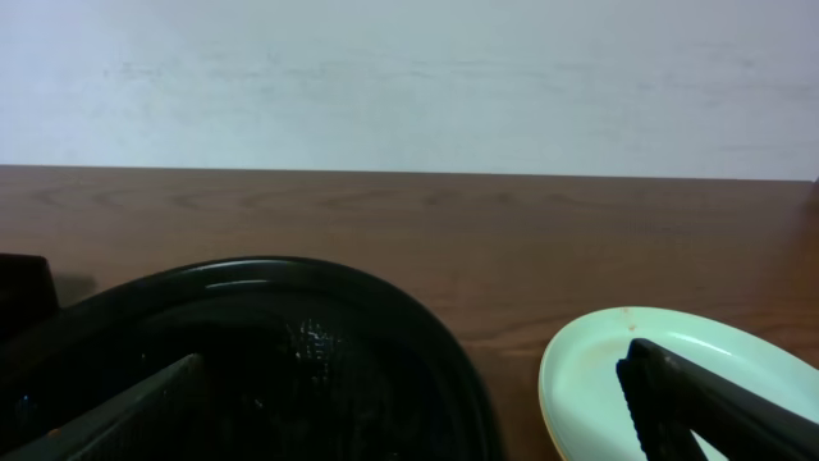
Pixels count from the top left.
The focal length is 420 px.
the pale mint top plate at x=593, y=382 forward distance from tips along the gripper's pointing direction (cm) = 15.0
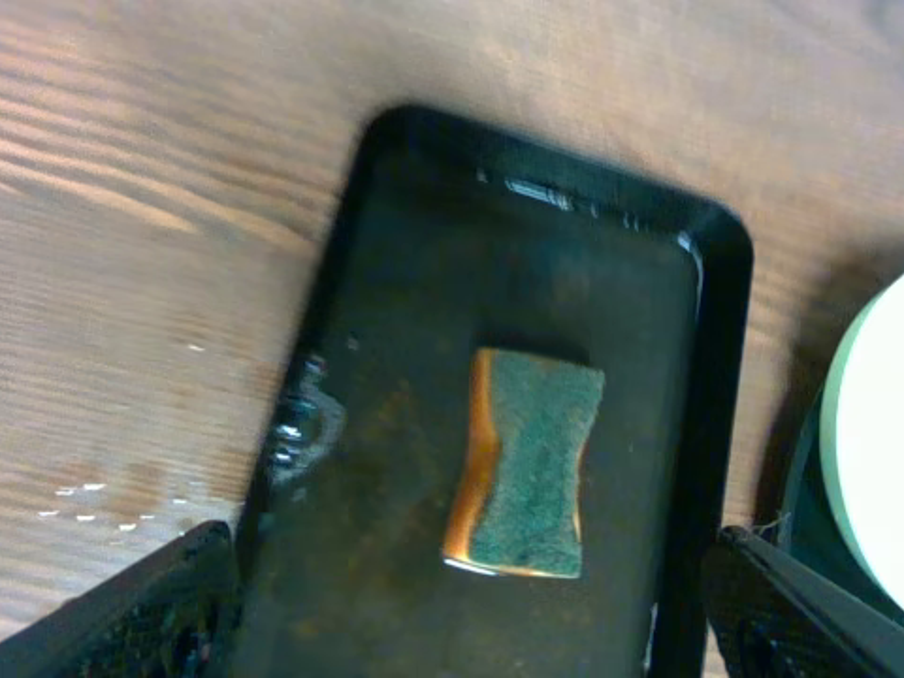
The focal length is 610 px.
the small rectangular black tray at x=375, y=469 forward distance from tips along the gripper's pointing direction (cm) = 13.9
